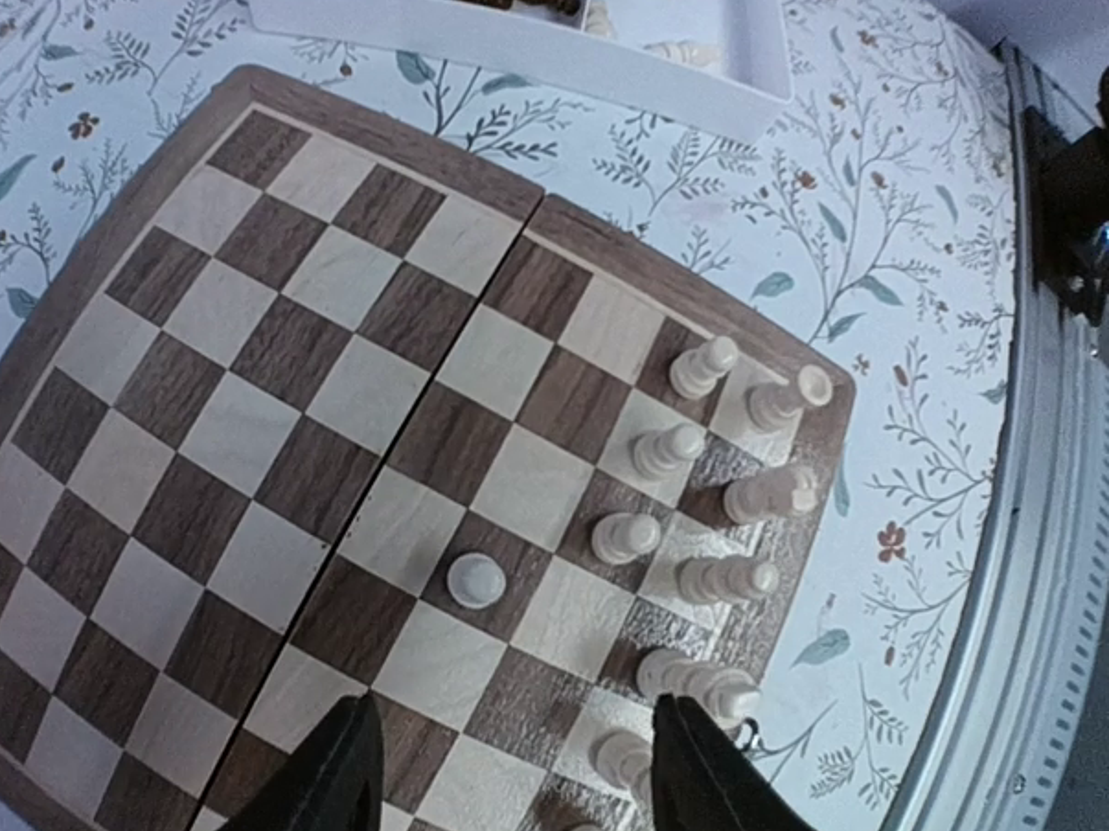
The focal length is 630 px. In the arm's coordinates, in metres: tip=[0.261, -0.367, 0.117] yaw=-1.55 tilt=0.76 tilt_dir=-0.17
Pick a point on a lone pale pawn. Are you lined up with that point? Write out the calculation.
Lone pale pawn: pixel (475, 580)
Spot straight below the gripper: (468, 668)
Error right in the image: about 0.002 m
Error up in the image: about 0.027 m
Image right, in the arm's axes = (cos(yaw), sin(yaw)) = (cos(-1.55), sin(-1.55)) = (0.021, -1.000)
Image up, in the arm's axes = (-sin(yaw), cos(yaw)) = (1.000, 0.021)
Move = error right * image right + error up * image up = 0.002 * (0.021, -1.000) + 0.027 * (1.000, 0.021) = (0.027, -0.001) m
Goal = tip + move = (0.261, -0.367) + (0.027, -0.001) = (0.288, -0.368) m
Length of the move = sqrt(0.027^2 + (-0.001)^2) = 0.027 m
Lined up (within 0.02 m)? 0.027 >= 0.02, so no
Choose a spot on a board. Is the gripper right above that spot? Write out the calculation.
Board: pixel (265, 401)
Spot straight below the gripper: (468, 668)
Error right in the image: about -0.064 m
Error up in the image: about 0.078 m
Image right, in the arm's axes = (cos(yaw), sin(yaw)) = (cos(-1.55), sin(-1.55)) = (0.021, -1.000)
Image up, in the arm's axes = (-sin(yaw), cos(yaw)) = (1.000, 0.021)
Move = error right * image right + error up * image up = -0.064 * (0.021, -1.000) + 0.078 * (1.000, 0.021) = (0.077, 0.066) m
Goal = tip + move = (0.261, -0.367) + (0.077, 0.066) = (0.338, -0.301) m
Length of the move = sqrt(0.077^2 + 0.066^2) = 0.101 m
Lined up (within 0.02 m)? 0.101 >= 0.02, so no
